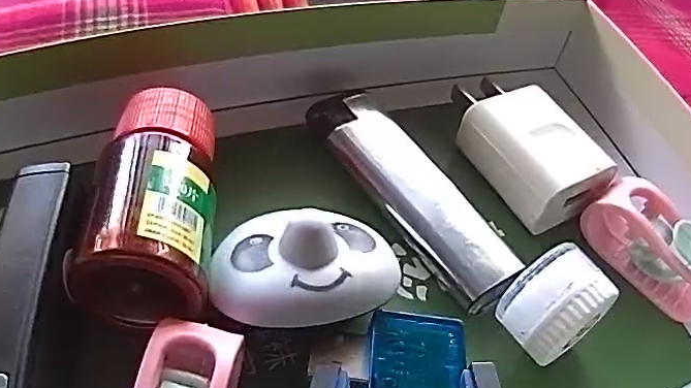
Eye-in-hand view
**If someone blew on the white charger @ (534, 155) from the side facing away from the middle of the photo, which way would it drift in the image, right or left?
a: left b: right**
a

**To grab the red cap @ (179, 112) from the side while staying clear of the white charger, approach from its right or left side, camera's view?
a: left b: right**
a

**Say the red cap @ (179, 112) is blown leftward. Does it drift toward the middle or the edge of the image?
a: the middle b: the edge**
b

